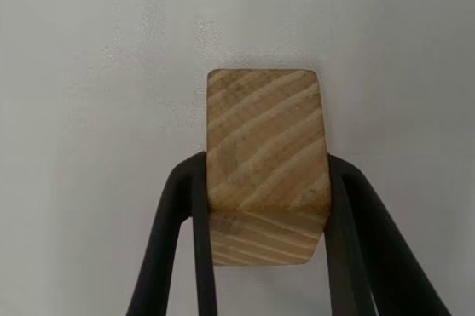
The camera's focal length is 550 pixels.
I need the width of the small tan triangular block at (269, 137). Use millimeters. Use a full sentence.
In reality, the small tan triangular block at (269, 137) is 25 mm wide.

What does the small tan triangular block at (269, 137) measure lengthwise? Use millimeters. Use a full sentence.
The longest visible dimension of the small tan triangular block at (269, 137) is 47 mm.

depth from camera for the small tan triangular block at (269, 137)
Use millimeters. Use a full sentence.
Looking through the camera, the small tan triangular block at (269, 137) is about 116 mm away.

